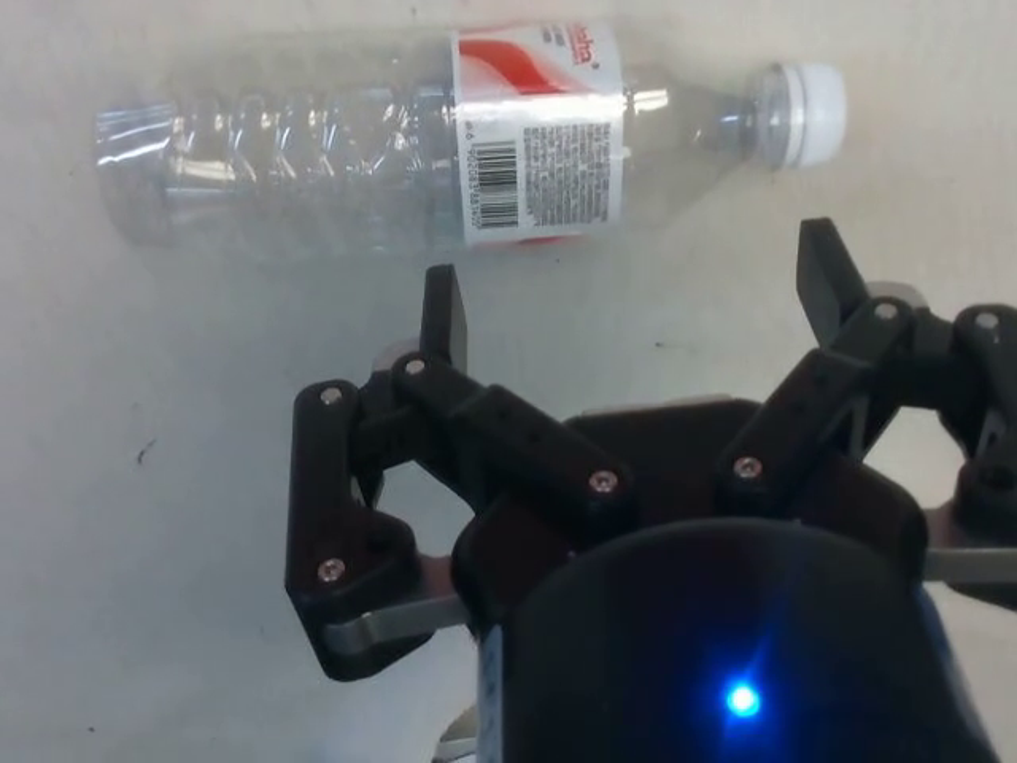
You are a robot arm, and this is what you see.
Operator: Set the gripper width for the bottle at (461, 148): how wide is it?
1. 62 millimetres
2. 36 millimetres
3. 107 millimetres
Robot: 1.
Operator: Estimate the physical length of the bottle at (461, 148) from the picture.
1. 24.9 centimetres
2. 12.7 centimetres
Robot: 1.
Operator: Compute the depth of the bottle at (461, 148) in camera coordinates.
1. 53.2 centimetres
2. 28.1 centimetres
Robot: 2.
